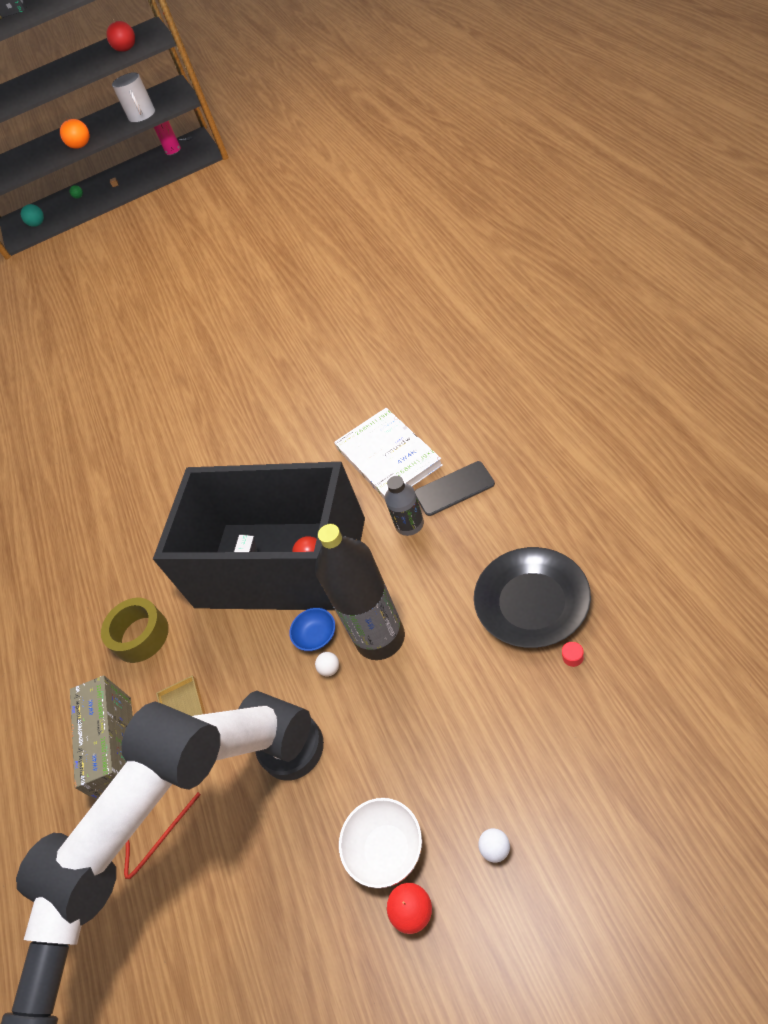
(1) Using depth, how far is the point at column 89, row 414 from the phone near column 454, row 488 (feet)? A rough figure will do. Spell it out.
Solution: Three feet
(2) Using depth, how far is the plate near column 532, row 597 from the point at column 325, row 891 (feet)? A rough figure will do. Spell it out.
Solution: Two feet
(3) Using depth, how far is the book near column 387, row 452 from the point at column 313, row 599 (feet)? A rough figure will do. Spell it out.
Solution: One foot
(4) Using depth, how far is the point at column 475, row 561 from the point at column 14, row 809 (feet)? A rough figure will do. Spell it out.
Solution: Three feet
